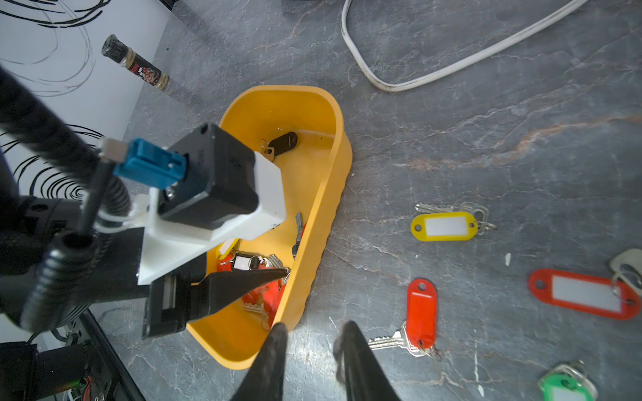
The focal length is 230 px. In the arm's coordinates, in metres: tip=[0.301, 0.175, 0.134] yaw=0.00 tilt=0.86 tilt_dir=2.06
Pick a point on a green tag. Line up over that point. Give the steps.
Green tag: pixel (560, 387)
Spot straight below the gripper: (383, 295)
Error right in the picture ≈ 0.105 m
Error up in the picture ≈ -0.043 m
Picture right, in the arm's axes = (cos(yaw), sin(yaw)) = (cos(0.00), sin(0.00)) = (1.000, 0.000)
Picture up, in the arm's axes = (-sin(yaw), cos(yaw)) = (0.000, 1.000)
Move = error right × picture right + error up × picture up = 0.105 × (1.000, 0.000) + (-0.043) × (0.000, 1.000) = (0.105, -0.043) m
New position = tip + move = (0.301, 0.175) + (0.105, -0.043) = (0.406, 0.132) m
Length of the move = √(0.105² + (-0.043)²) = 0.113 m
Lined up before the move (within 0.02 m)? 0.113 ≥ 0.02, so no
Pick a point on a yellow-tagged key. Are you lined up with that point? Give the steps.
Yellow-tagged key: pixel (455, 226)
Spot straight below the gripper: (383, 295)
Error right in the picture ≈ 0.063 m
Error up in the picture ≈ 0.053 m
Picture right, in the arm's axes = (cos(yaw), sin(yaw)) = (cos(0.00), sin(0.00)) = (1.000, 0.000)
Picture up, in the arm's axes = (-sin(yaw), cos(yaw)) = (0.000, 1.000)
Move = error right × picture right + error up × picture up = 0.063 × (1.000, 0.000) + 0.053 × (0.000, 1.000) = (0.063, 0.053) m
New position = tip + move = (0.301, 0.175) + (0.063, 0.053) = (0.364, 0.228) m
Length of the move = √(0.063² + 0.053²) = 0.082 m
Lined up (within 0.02 m)? 0.082 ≥ 0.02, so no
